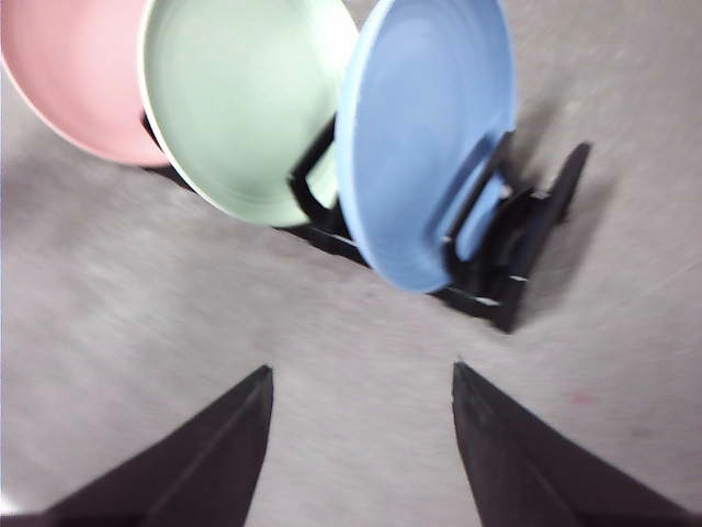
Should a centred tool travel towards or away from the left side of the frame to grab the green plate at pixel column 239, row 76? Towards
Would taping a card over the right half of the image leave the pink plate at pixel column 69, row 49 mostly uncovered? Yes
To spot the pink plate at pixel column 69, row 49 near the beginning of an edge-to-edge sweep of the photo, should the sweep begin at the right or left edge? Left
